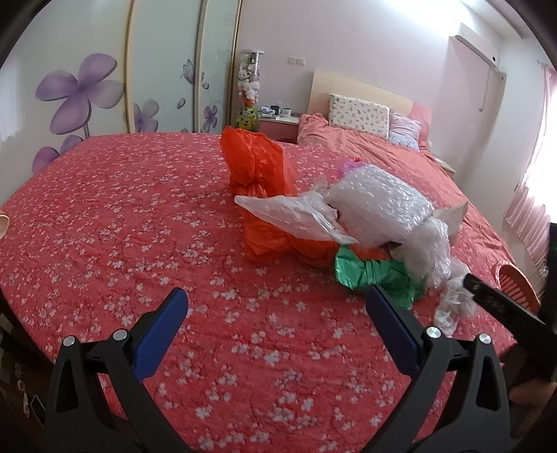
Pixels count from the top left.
Can you tell how far the spot at (220, 206) is from the camera? Measure in inches. Round it. Answer: 11 inches
Answer this for the image: the green bag at (374, 275) closer to the camera than the red flowered cloth at (122, 216)? Answer: Yes
If I'm looking through this camera, how far away is the orange bag at (256, 171)? Measure in inches. Round it. Answer: 11 inches
From where the camera stands, is the spot at (415, 135) or the spot at (424, 313) closer? Answer: The spot at (424, 313)
The spot at (112, 253) or the spot at (210, 110), which one's closer? Answer: The spot at (112, 253)
Distance of the spot at (276, 322) from camera < 20 inches? Answer: Yes
Tell me how far into the scene the spot at (418, 312) sits, measured from the camera. Measure in inches. Round it. Answer: 7 inches
Distance from the green bag at (374, 275) to the red flowered cloth at (122, 216)? Measure in inches. Round it. Answer: 13 inches
